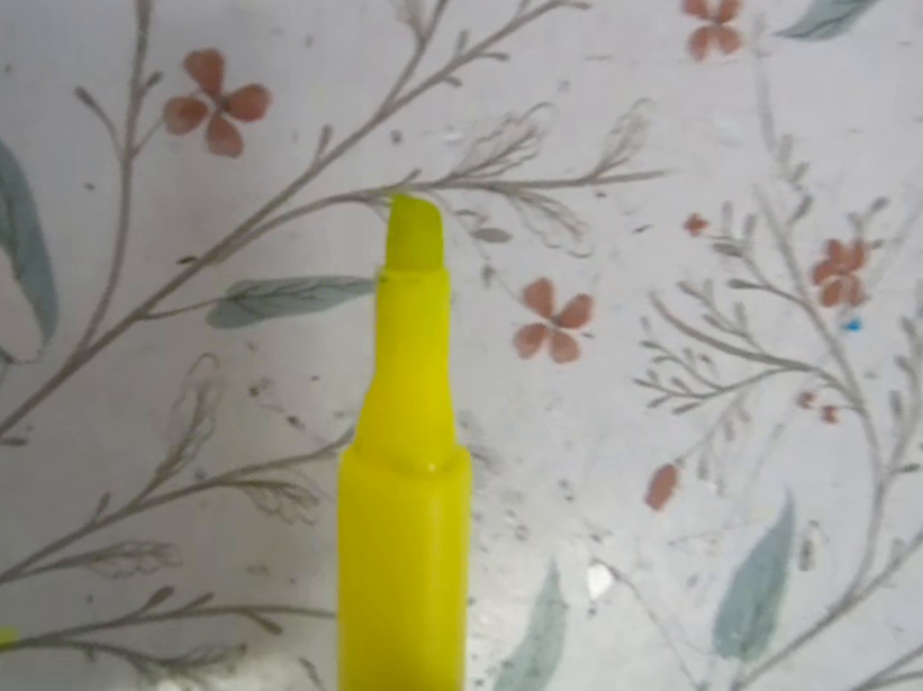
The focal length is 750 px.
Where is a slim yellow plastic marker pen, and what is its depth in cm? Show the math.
Position in the image: (398, 667)
Opposite edges: (338, 599), (465, 599)
Apparent size = 465 - 338 = 127 px
Physical size: about 1.4 cm
Depth = focal length * physical size / apparent size = 750 * 1.4 / 127 = 8.3 cm
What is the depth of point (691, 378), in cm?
13.4
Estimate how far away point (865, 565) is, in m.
0.15
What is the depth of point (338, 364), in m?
0.12
